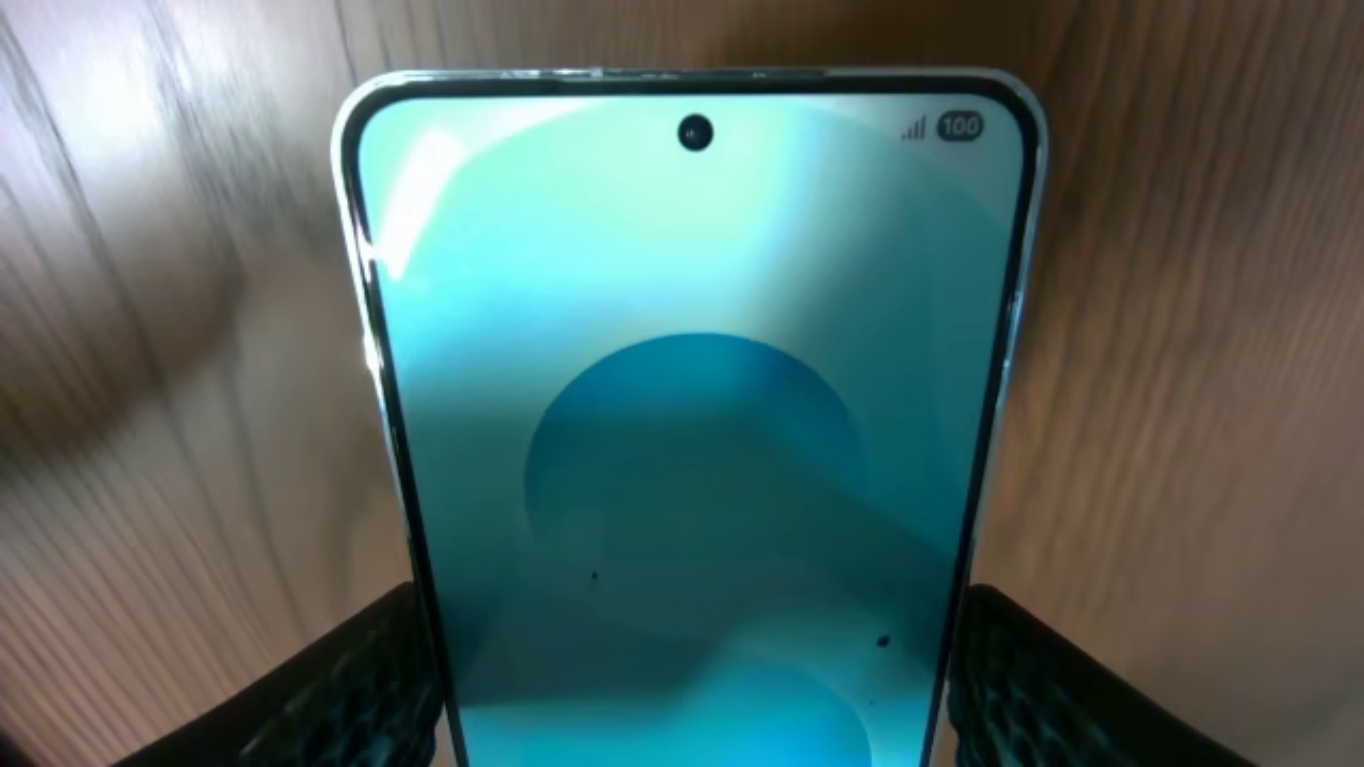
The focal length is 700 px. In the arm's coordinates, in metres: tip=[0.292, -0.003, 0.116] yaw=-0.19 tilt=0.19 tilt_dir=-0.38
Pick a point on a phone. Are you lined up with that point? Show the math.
Phone: at (689, 263)
Going straight down, the gripper lands at: (680, 630)
Offset right in the picture ≈ 0.000 m
Offset up in the picture ≈ 0.051 m
Picture right, in the arm's axes = (cos(yaw), sin(yaw)) = (cos(-0.19), sin(-0.19)) = (0.982, -0.189)
Picture up, in the arm's axes = (-sin(yaw), cos(yaw)) = (0.189, 0.982)
Move = offset right × picture right + offset up × picture up = 0.000 × (0.982, -0.189) + 0.051 × (0.189, 0.982) = (0.010, 0.050) m
Goal = tip + move = (0.292, -0.003) + (0.010, 0.050) = (0.302, 0.047) m
Distance to move = √(0.010² + 0.050²) = 0.051 m
Lined up (within 0.02 m)? 0.051 ≥ 0.02, so no
